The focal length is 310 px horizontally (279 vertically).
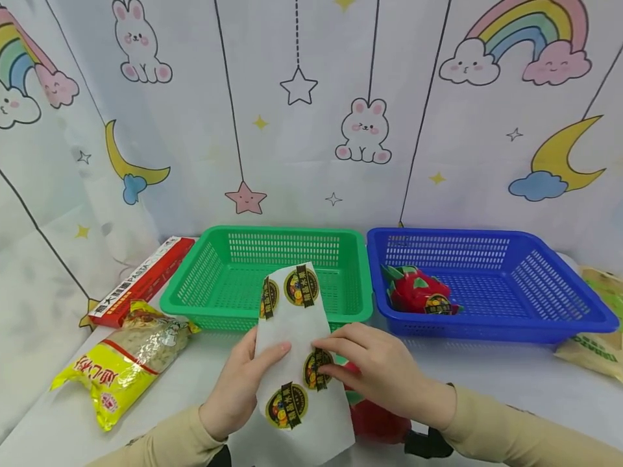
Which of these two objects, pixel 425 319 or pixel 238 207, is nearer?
pixel 425 319

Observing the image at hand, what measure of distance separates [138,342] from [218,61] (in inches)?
22.05

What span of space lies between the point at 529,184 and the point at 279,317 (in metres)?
0.63

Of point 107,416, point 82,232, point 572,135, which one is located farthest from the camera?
point 572,135

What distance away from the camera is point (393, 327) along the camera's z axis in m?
0.56

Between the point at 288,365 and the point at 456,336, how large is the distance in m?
0.37

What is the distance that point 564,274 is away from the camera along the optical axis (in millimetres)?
557

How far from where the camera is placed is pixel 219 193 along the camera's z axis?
2.417ft

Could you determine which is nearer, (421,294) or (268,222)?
(421,294)

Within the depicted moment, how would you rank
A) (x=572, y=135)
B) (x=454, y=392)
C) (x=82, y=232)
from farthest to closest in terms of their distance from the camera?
(x=572, y=135) → (x=82, y=232) → (x=454, y=392)

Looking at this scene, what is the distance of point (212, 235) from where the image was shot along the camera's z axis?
25.71 inches

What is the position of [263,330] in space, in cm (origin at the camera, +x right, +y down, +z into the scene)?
(-5.4, 12.1, 33.8)

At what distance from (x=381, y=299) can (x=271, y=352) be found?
237 millimetres

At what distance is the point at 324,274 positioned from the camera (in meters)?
0.69

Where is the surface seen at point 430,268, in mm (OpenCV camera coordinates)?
(266, 87, 697)

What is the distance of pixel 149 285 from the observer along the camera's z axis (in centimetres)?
61.4

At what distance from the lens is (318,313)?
1.201ft

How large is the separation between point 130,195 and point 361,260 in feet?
1.74

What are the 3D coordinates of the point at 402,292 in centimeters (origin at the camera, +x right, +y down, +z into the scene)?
(16.0, 11.5, 54.5)

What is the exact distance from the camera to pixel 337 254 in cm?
68.4

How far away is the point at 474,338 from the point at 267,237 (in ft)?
1.49

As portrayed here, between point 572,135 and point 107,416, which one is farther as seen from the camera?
point 572,135

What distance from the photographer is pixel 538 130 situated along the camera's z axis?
0.59 m
